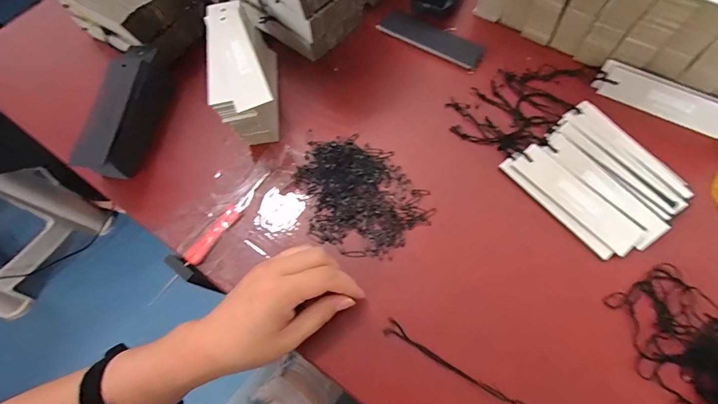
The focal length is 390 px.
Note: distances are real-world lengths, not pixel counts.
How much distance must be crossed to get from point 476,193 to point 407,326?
0.473ft

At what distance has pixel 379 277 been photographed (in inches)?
13.63

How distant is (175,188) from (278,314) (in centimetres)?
19.2

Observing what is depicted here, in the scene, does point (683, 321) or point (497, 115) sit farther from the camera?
point (497, 115)

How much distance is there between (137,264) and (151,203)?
1.010 m

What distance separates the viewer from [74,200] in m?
1.125

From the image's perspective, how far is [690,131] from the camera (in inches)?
15.67

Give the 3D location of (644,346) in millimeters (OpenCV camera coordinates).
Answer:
(233, 118, 310)

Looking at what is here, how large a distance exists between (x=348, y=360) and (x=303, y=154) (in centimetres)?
20.6

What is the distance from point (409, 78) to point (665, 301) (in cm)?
32.5

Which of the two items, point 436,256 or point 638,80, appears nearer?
point 436,256

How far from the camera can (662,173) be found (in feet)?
1.192

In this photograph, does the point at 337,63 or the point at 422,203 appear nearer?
the point at 422,203

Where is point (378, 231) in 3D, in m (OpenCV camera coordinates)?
(0.019, 0.028, 0.367)

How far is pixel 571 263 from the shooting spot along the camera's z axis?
1.133 feet

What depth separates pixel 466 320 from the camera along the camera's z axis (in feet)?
1.094

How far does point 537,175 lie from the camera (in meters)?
0.371

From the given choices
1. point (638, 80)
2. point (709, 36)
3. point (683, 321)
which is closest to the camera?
point (683, 321)

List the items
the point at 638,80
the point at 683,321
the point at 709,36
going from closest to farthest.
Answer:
the point at 683,321, the point at 709,36, the point at 638,80

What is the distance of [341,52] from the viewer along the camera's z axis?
1.520 ft

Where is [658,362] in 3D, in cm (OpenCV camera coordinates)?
(23.9, 12.8, 30.3)

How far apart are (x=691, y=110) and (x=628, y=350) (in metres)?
0.256

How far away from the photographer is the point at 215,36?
37.0 cm
